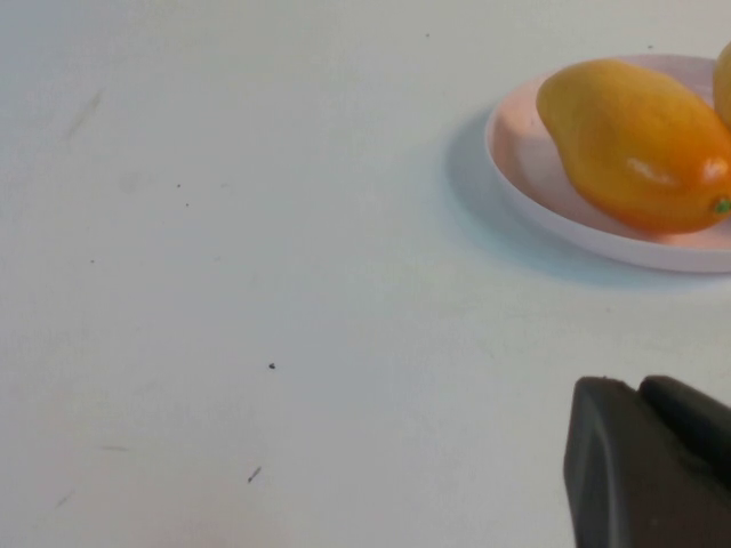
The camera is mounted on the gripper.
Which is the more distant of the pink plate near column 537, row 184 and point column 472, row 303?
the pink plate near column 537, row 184
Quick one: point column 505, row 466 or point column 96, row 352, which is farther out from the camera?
point column 96, row 352
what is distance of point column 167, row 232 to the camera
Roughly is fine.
38 centimeters
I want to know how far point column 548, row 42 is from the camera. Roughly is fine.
50 centimeters
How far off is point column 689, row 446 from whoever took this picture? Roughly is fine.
9 centimeters
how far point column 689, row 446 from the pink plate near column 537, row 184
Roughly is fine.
30 centimeters
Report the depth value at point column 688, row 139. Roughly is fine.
29 centimeters
